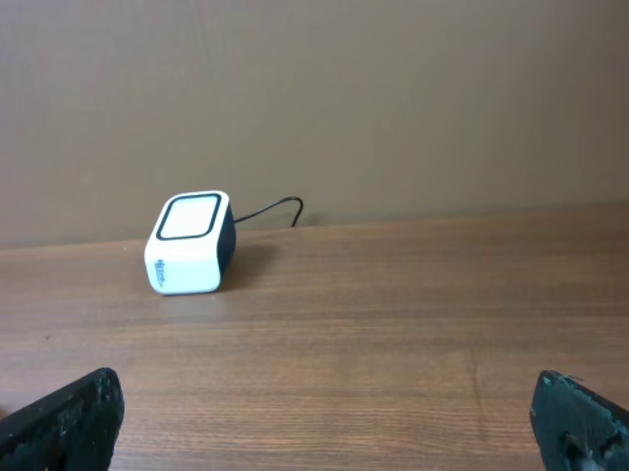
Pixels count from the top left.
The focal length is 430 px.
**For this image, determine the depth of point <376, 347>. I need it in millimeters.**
about 382 millimeters

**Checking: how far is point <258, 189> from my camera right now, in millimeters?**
about 649 millimeters

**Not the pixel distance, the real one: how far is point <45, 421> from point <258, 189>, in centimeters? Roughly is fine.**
about 59 centimeters

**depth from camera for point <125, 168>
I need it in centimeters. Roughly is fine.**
about 66 centimeters

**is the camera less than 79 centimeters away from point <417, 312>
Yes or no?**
yes

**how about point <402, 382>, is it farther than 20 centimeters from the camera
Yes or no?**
yes

